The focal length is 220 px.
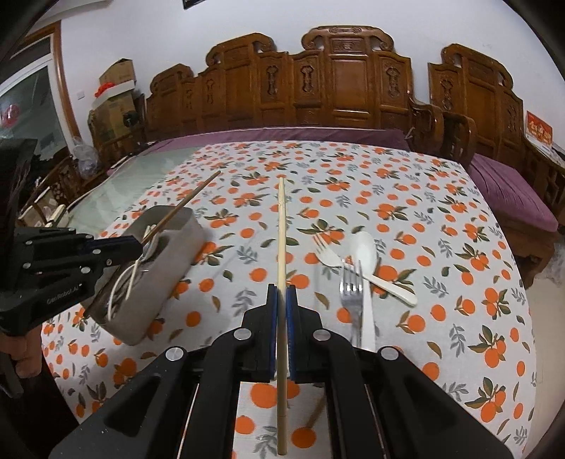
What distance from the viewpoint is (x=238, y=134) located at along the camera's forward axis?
114.2 cm

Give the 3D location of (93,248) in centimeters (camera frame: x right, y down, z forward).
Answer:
(-14.2, 0.8, 11.9)

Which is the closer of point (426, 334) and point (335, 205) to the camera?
point (426, 334)

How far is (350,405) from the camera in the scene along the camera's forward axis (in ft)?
0.148

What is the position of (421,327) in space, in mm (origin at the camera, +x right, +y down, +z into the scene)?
(146, 93, 178)

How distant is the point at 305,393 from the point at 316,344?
12.6 cm

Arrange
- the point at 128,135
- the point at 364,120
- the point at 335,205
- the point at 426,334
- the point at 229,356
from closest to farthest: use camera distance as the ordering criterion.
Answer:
the point at 229,356, the point at 426,334, the point at 335,205, the point at 364,120, the point at 128,135

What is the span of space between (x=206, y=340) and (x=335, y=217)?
24.4 cm

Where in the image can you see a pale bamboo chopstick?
(281,230)

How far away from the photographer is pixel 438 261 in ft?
0.761

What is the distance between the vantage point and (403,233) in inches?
10.98

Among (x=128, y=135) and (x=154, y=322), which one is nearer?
(x=154, y=322)

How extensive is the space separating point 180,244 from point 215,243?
6.1 cm

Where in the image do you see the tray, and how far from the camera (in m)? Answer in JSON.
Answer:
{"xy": [176, 254], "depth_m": 0.256}

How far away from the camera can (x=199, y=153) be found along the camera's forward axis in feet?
2.157

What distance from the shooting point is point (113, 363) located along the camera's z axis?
0.578 ft

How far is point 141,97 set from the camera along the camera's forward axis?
145.5 cm

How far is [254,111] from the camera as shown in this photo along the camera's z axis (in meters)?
1.192

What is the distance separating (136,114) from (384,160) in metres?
1.927

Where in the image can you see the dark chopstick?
(192,195)
